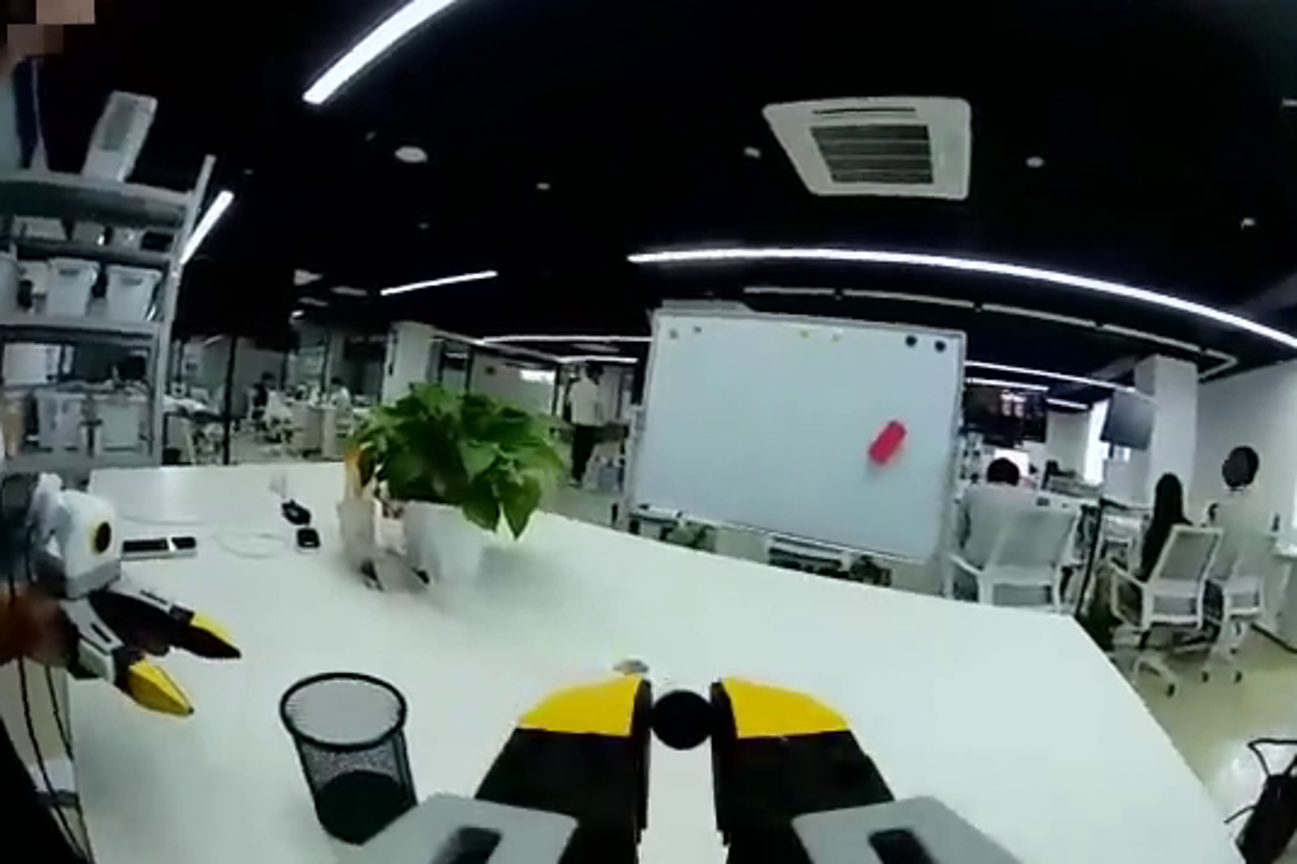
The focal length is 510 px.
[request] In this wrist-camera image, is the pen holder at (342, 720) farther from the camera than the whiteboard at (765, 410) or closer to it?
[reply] closer
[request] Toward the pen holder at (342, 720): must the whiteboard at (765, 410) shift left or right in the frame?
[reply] left
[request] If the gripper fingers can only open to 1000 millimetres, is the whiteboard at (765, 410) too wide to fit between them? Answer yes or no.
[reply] no
